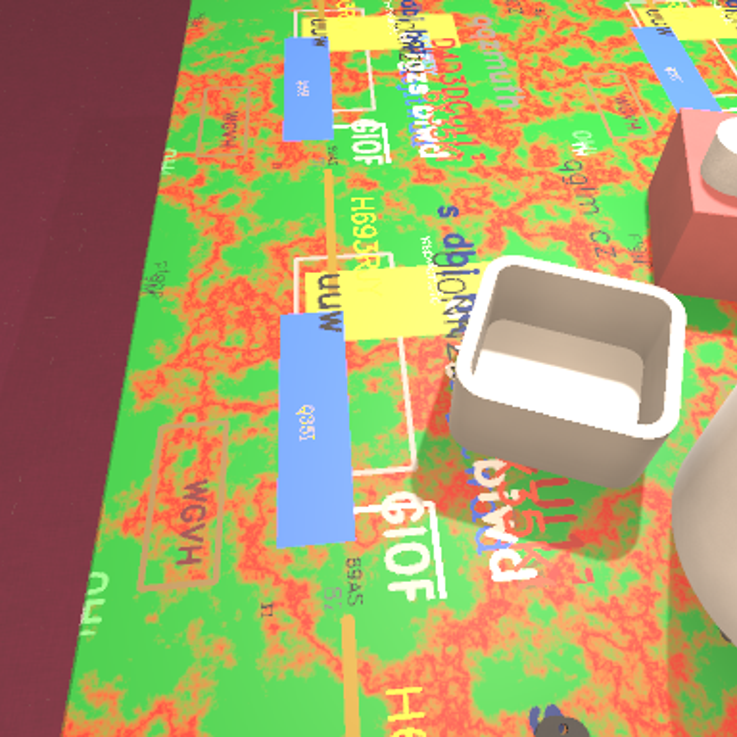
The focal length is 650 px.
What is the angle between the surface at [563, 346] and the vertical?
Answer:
90 deg
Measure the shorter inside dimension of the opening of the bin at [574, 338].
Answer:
7.8 centimeters
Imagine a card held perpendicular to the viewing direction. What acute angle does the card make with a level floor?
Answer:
35 deg
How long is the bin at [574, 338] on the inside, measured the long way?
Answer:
8.9 centimeters
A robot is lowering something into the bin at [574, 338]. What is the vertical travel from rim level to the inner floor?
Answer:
4.5 centimeters
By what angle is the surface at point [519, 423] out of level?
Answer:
90 deg
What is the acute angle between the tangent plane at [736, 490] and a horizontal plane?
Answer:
89 deg
